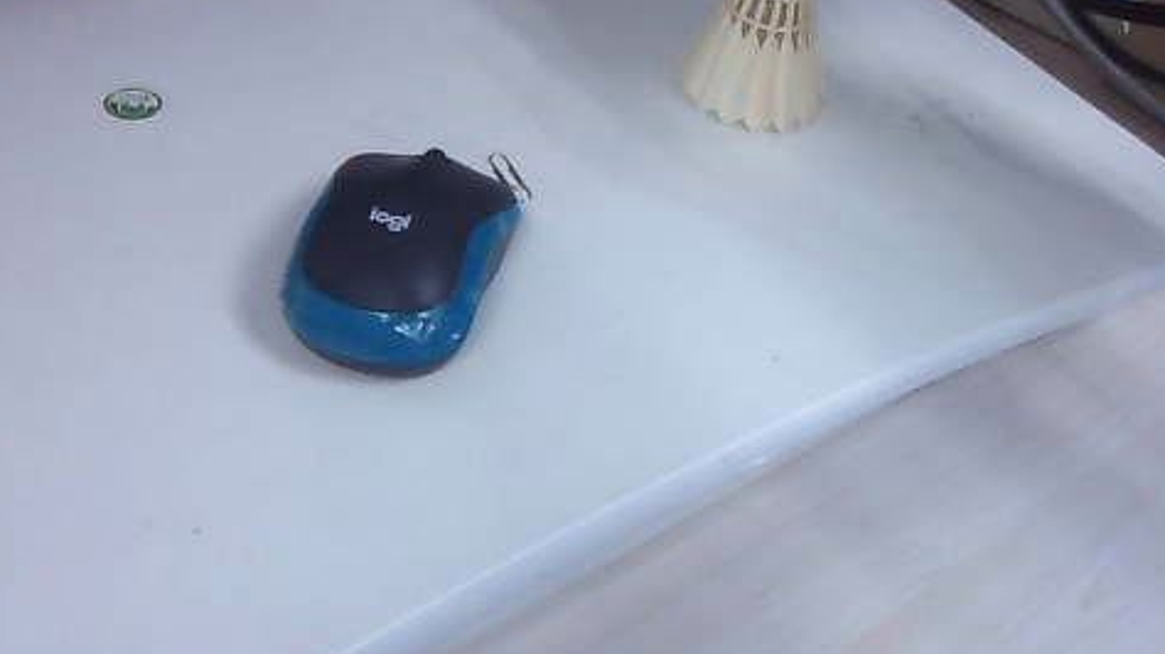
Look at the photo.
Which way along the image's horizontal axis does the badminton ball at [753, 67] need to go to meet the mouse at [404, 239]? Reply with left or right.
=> left
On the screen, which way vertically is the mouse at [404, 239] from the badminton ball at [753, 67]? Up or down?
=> down
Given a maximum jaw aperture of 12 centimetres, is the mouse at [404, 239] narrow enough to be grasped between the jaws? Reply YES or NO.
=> YES
